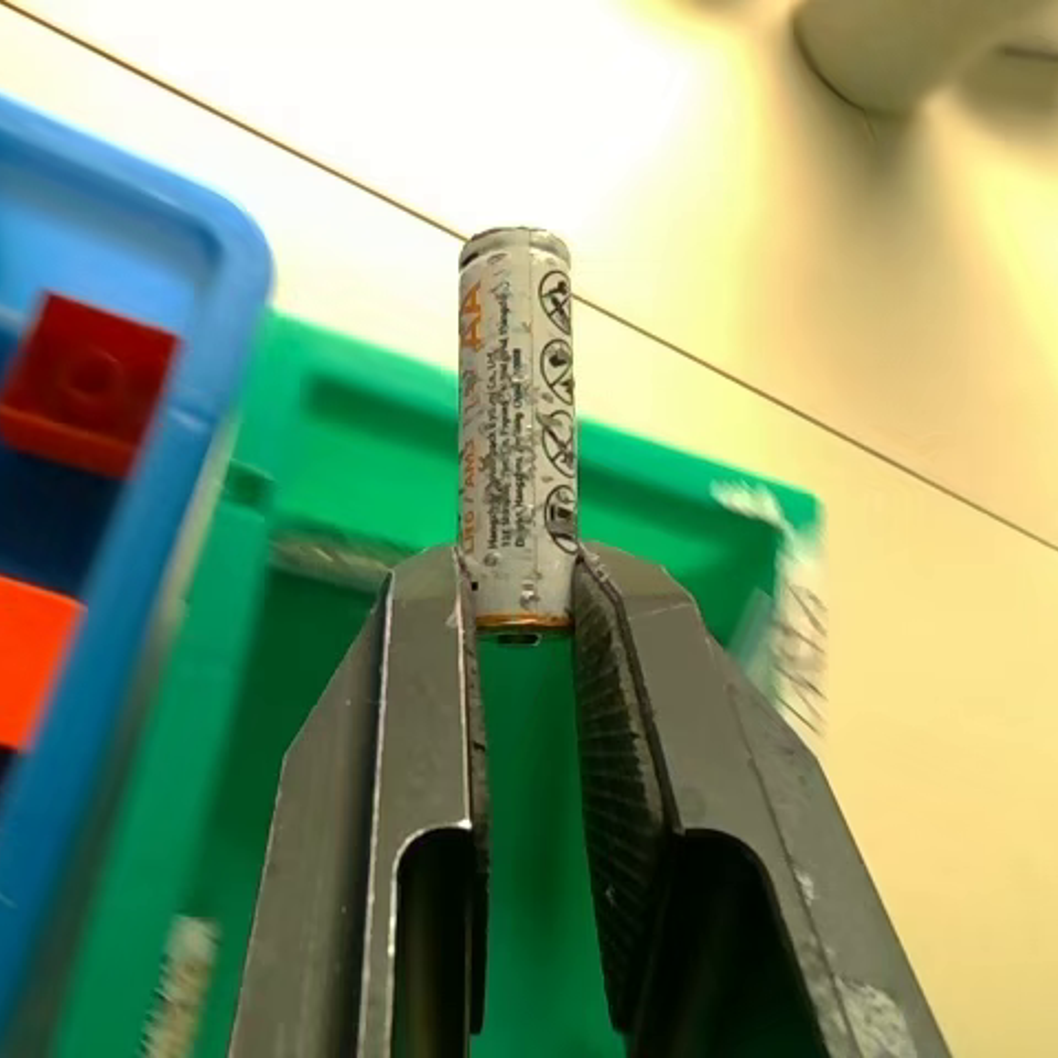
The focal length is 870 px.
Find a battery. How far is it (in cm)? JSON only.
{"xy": [514, 430], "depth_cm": 10.0}
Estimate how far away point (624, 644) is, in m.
0.073
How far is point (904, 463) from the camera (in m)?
0.308
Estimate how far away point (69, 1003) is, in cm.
10.5
